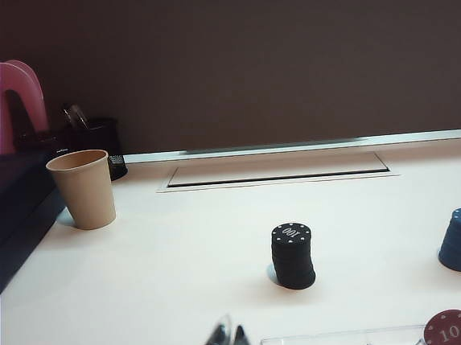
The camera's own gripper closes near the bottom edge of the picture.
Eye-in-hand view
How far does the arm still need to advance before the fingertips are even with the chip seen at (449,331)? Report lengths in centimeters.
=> 12.0
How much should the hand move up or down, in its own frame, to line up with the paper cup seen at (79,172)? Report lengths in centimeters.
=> 11.8 down
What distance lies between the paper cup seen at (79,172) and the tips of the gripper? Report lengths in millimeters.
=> 426
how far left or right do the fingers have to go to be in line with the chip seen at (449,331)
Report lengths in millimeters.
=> 141 right
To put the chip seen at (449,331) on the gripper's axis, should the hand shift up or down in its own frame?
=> down
